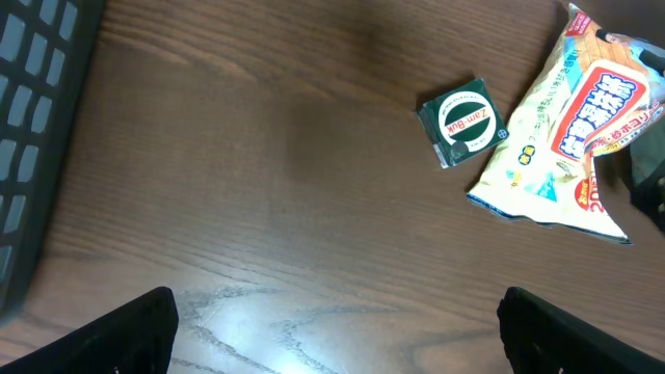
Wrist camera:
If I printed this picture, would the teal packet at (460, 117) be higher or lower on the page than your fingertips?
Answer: Higher.
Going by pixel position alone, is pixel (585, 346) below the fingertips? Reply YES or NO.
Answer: YES.
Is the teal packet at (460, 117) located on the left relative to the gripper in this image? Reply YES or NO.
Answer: NO
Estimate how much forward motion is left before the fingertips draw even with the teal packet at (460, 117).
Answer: 23.1cm.
